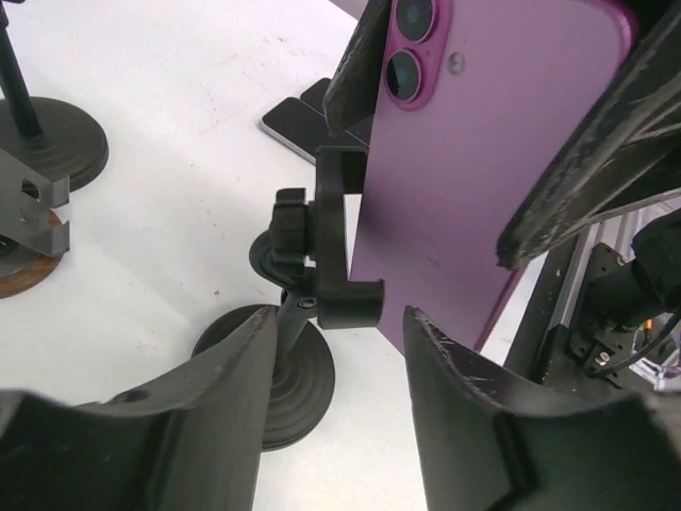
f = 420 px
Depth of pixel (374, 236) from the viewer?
17.6 centimetres
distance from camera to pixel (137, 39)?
49.2 centimetres
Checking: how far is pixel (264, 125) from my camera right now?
47.2 centimetres
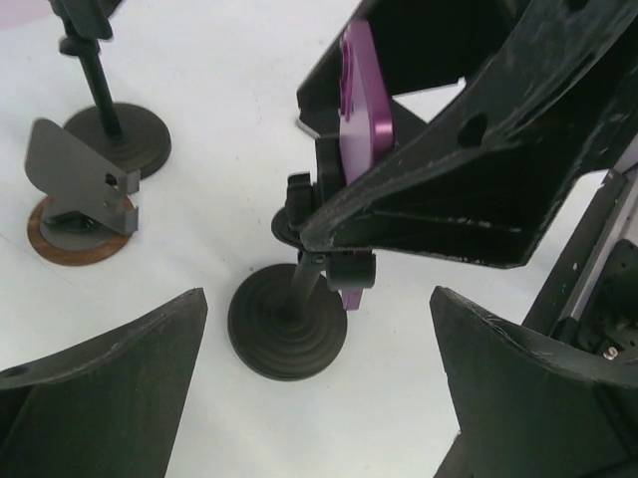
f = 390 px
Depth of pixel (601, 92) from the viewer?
7.8 centimetres
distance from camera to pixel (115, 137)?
41.4 centimetres
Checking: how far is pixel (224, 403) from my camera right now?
32.6 centimetres
